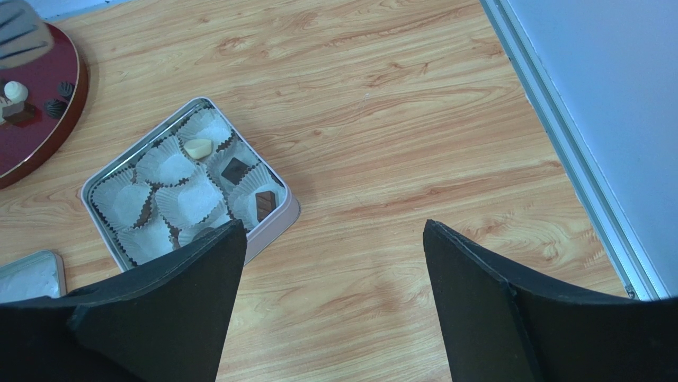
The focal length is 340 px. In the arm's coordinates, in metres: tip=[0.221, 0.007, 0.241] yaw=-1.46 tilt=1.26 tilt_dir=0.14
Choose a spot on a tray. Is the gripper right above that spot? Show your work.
Tray: at (159, 197)
Where the gripper would land: (360, 286)
Error right in the image ≈ -0.225 m
Error up in the image ≈ 0.099 m
Image right, in the arm's axes = (cos(yaw), sin(yaw)) = (cos(-1.46), sin(-1.46)) = (0.111, -0.994)
Image up, in the arm's axes = (-sin(yaw), cos(yaw)) = (0.994, 0.111)
Move = error right × image right + error up × image up = -0.225 × (0.111, -0.994) + 0.099 × (0.994, 0.111) = (0.073, 0.235) m
Goal = tip + move = (0.221, 0.007) + (0.073, 0.235) = (0.294, 0.242) m
Length of the move = √(0.073² + 0.235²) = 0.246 m
Lined up (within 0.02 m)? 0.246 ≥ 0.02, so no
